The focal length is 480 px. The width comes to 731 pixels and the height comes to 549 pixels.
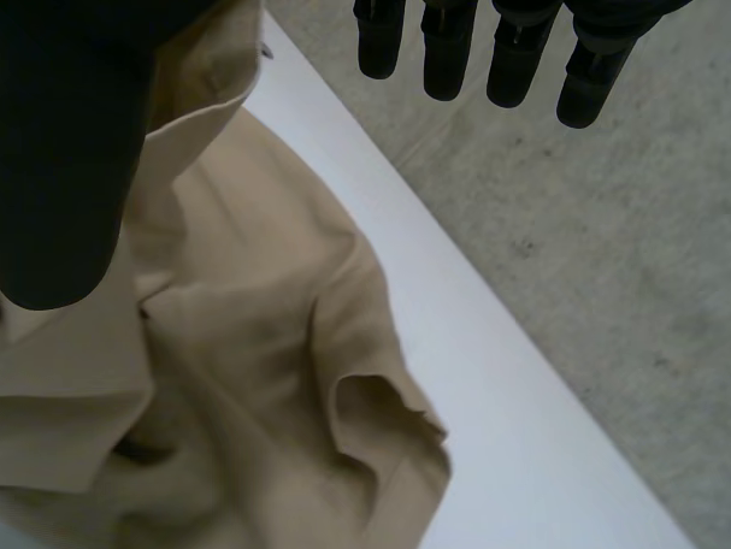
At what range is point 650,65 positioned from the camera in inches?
20.70

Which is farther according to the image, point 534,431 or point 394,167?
point 394,167

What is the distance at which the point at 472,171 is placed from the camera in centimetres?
64.4

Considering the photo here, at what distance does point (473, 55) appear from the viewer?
0.623 metres

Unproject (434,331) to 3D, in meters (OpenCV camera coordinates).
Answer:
(0.073, 0.061, 0.513)

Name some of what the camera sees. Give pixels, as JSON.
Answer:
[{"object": "folded cloth", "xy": [266, 379]}]

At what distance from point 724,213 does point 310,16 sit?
629 mm

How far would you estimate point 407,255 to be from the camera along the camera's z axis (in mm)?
567

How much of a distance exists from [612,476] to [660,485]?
72mm

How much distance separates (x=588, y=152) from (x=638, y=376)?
0.274 metres

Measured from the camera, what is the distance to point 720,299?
519 millimetres

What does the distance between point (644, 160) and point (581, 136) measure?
0.248 feet

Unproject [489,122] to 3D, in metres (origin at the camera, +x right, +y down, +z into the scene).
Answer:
(0.163, -0.201, 0.624)

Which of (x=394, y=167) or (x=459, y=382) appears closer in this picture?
(x=459, y=382)

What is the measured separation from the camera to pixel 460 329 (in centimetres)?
54.5

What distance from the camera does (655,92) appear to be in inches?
20.73

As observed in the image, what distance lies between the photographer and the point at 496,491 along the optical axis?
0.430m
